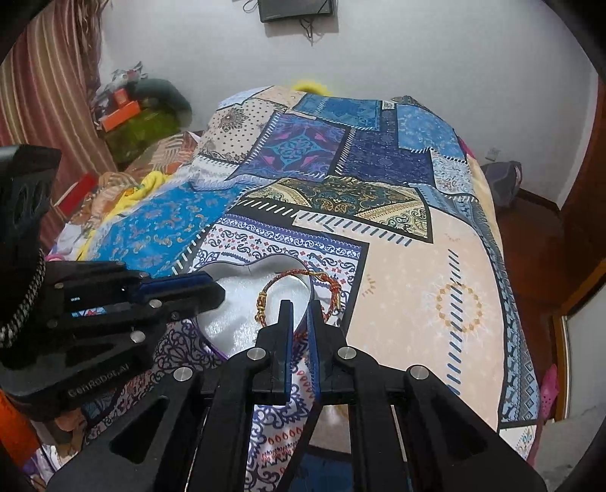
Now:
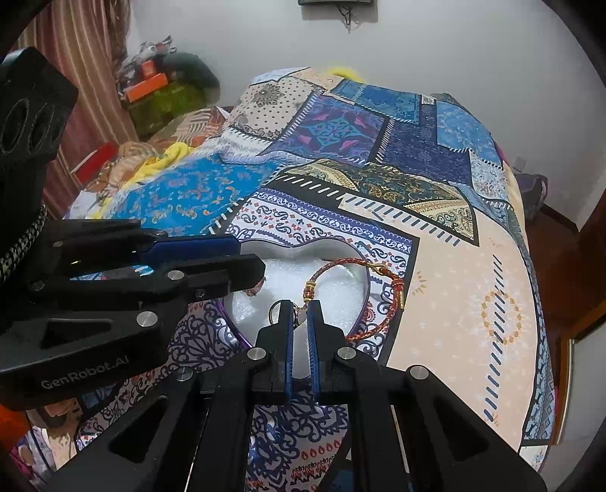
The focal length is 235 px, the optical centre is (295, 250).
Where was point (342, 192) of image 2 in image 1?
[296, 210]
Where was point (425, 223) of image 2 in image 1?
[375, 229]
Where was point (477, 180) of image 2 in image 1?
[440, 178]
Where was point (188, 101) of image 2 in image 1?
[162, 126]
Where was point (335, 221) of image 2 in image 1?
[289, 237]
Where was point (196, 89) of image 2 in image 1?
[169, 114]
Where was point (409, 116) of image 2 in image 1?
[370, 123]
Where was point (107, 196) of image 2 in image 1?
[91, 228]
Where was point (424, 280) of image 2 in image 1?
[373, 282]
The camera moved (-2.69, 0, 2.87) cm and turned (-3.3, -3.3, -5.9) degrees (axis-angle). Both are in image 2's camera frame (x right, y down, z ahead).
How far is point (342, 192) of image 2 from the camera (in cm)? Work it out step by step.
In image 1: (296, 210)
Lens distortion: small
With the camera's turn undone = (296, 210) rotated by (3.3, 3.3, 5.9) degrees = (314, 197)
Shift in x = 314 - 342 = -28 px
Pixels from centre = 314 - 295 = 19 px
Depth = (focal length * move right - pixels from centre * move ahead) / shift = (235 * (-2.69) - 19 * 2.87) / (-28) = (-632.15 - 54.53) / (-28) = -686.68 / (-28) = 24.5 cm
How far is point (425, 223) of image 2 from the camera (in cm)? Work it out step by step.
In image 1: (375, 229)
Lens distortion: too large to triangulate
Estimated depth ~ 20.9 cm
